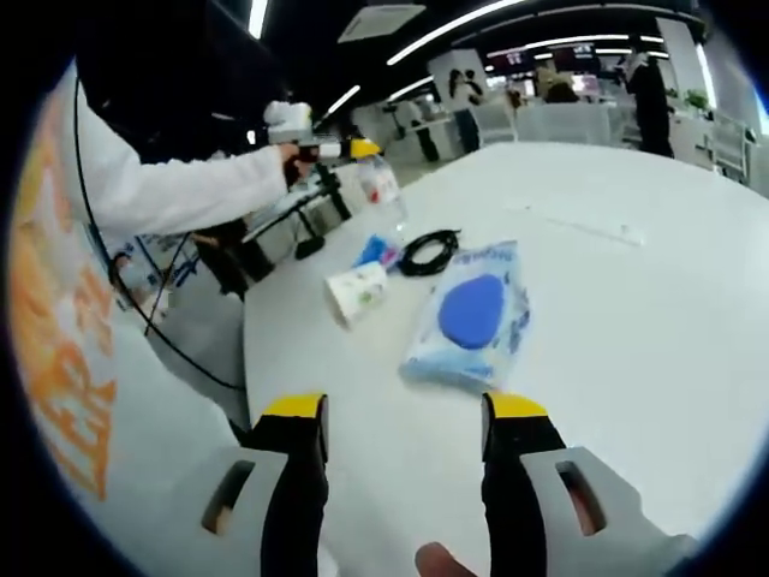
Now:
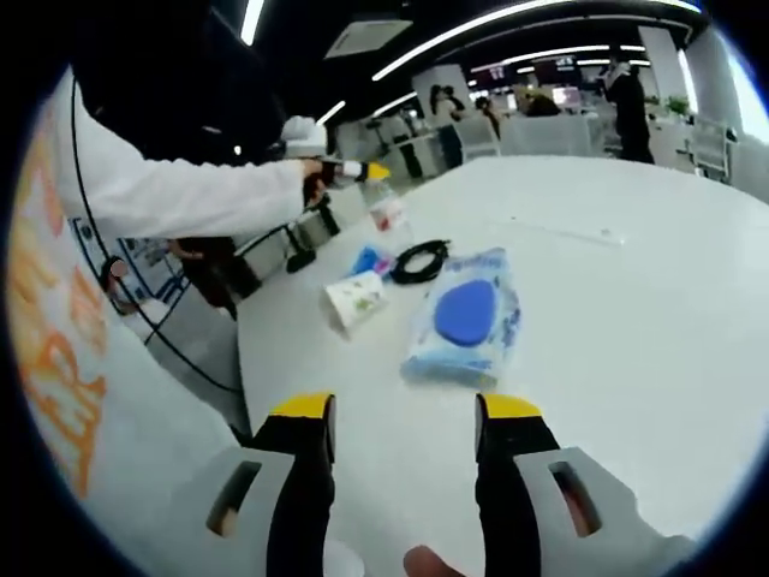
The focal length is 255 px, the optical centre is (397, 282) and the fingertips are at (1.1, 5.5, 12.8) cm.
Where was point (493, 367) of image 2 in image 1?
[495, 372]
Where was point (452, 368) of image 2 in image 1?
[454, 372]
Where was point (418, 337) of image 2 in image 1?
[421, 335]
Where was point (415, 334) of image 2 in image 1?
[417, 332]
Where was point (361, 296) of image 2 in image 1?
[363, 288]
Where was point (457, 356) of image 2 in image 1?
[459, 359]
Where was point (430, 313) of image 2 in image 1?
[435, 309]
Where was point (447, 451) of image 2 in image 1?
[453, 450]
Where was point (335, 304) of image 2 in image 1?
[337, 296]
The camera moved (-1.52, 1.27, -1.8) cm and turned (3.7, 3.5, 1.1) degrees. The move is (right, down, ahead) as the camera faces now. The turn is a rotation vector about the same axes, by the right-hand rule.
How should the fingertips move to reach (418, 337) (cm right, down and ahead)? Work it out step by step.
In image 1: (421, 335)
Lens distortion: small
Corrected for the turn = (421, 335) rotated by (-3.7, -3.5, -1.1) degrees = (407, 352)
Disparity in y = 352 - 337 = 15 px
Pixels from centre = 352 - 282 = 70 px
Depth = (focal length * move down - pixels from centre * move ahead) / disparity = (255 * 1.27 - 70 * (-1.8)) / 15 = (323.85 - (-126)) / 15 = 449.85 / 15 = 30.0 cm
Right of the camera: about 2.6 cm
Down from the camera: about 6.6 cm
Offset = (right, down, depth) - fingertips = (2.6, 6.6, 30.0) - (1.1, 5.5, 12.8) = (1.5, 1.1, 17.2) cm
Between the fingers? no
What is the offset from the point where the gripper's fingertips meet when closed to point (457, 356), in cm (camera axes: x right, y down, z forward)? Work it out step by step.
In image 1: (459, 359)
Lens distortion: small
Corrected for the turn = (459, 359) rotated by (-3.7, -3.5, -1.1) degrees = (446, 375)
Disparity in y = 375 - 356 = 19 px
Pixels from centre = 375 - 282 = 93 px
Depth = (focal length * move down - pixels from centre * move ahead) / disparity = (255 * 1.27 - 93 * (-1.8)) / 19 = (323.85 - (-167.4)) / 19 = 491.25 / 19 = 25.9 cm
Right of the camera: about 6.4 cm
Down from the camera: about 7.9 cm
Offset = (right, down, depth) - fingertips = (6.4, 7.9, 25.9) - (1.1, 5.5, 12.8) = (5.3, 2.4, 13.1) cm
Between the fingers? no
